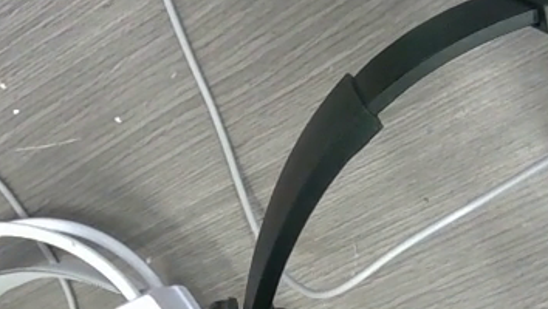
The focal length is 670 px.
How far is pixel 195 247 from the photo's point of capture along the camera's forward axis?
1.098ft

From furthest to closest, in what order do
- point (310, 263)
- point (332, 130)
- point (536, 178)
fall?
point (310, 263) > point (536, 178) > point (332, 130)

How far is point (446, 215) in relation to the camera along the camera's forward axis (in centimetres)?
31.0

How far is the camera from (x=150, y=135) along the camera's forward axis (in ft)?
1.088

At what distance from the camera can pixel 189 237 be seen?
13.16 inches

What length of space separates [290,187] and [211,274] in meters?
0.227

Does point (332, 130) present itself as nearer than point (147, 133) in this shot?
Yes

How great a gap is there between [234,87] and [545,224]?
0.156 m

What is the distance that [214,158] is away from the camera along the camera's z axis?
0.327 metres

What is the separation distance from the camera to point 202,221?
33.2 cm

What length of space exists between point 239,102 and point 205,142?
0.085ft

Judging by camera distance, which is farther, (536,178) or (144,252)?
(144,252)

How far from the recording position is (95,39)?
33.1cm

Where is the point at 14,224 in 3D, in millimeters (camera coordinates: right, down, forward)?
(-120, 32, 303)

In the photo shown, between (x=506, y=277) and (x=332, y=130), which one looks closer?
(x=332, y=130)

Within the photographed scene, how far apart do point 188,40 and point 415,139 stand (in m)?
0.115

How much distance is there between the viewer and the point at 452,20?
11.0cm

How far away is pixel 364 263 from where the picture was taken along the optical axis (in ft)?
1.048

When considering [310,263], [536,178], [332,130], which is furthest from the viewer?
[310,263]

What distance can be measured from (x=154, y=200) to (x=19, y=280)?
0.079 meters

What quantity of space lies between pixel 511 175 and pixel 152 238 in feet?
0.575

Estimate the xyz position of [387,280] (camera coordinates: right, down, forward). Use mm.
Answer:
(55, 61, 319)

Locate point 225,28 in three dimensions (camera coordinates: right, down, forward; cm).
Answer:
(-2.3, -5.7, 31.8)
